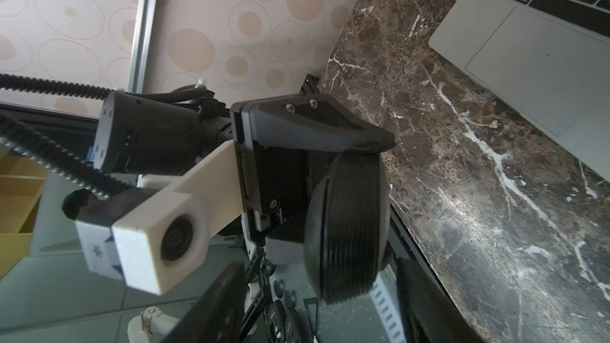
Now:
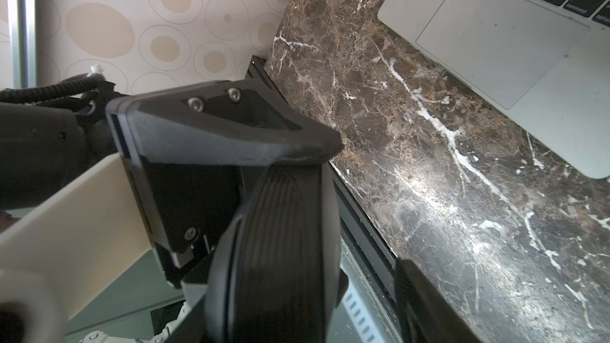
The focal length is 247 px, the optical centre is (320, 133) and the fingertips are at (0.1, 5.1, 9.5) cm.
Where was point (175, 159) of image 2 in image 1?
[278, 144]
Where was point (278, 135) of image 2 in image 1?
[349, 132]
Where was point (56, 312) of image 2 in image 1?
[206, 227]
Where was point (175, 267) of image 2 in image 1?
[258, 230]
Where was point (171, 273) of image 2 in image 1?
[254, 234]
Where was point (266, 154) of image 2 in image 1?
[340, 144]
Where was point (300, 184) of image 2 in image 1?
[365, 165]
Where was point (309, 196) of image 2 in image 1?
[372, 173]
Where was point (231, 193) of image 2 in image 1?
[299, 182]
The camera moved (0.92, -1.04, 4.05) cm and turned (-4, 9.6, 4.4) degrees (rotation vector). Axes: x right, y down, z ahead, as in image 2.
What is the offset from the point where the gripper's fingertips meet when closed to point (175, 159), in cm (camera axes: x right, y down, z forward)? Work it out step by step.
Match in image 1: (278, 144)
Lens distortion: small
Without the rotation = (278, 144) rotated by (4, -9.6, -4.4) degrees = (234, 132)
Shift in x = 234 - 175 = 59 px
Pixels from centre = 234 - 320 = -86 px
Depth = (focal length * move right - pixels from centre * move ahead) / shift = (247 * 0.92 - (-86) * 4.05) / 59 = (227.24 - (-348.3)) / 59 = 575.54 / 59 = 9.8 cm
Right of the camera = (x - centre x) * depth / focal length = (175 - 320) * 9.8 / 247 = -5.8 cm
Down from the camera = (y - centre y) * depth / focal length = (159 - 133) * 9.8 / 247 = 1.0 cm
Offset = (right, down, depth) - fingertips = (-5.8, 1.0, 9.8) - (0.1, 5.1, 9.5) = (-5.9, -4.1, 0.3) cm
Between the fingers? no
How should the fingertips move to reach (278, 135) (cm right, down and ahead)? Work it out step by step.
Match in image 1: (349, 132)
Lens distortion: small
Without the rotation = (349, 132) rotated by (4, -9.6, -4.4) degrees = (307, 114)
Shift in x = 307 - 278 = 29 px
Pixels from centre = 307 - 320 = -13 px
Depth = (focal length * move right - pixels from centre * move ahead) / shift = (247 * 0.92 - (-13) * 4.05) / 29 = (227.24 - (-52.65)) / 29 = 279.89 / 29 = 9.7 cm
Right of the camera = (x - centre x) * depth / focal length = (278 - 320) * 9.7 / 247 = -1.6 cm
Down from the camera = (y - centre y) * depth / focal length = (135 - 133) * 9.7 / 247 = 0.1 cm
Offset = (right, down, depth) - fingertips = (-1.6, 0.1, 9.7) - (0.1, 5.1, 9.5) = (-1.7, -5.0, 0.2) cm
Between the fingers? no
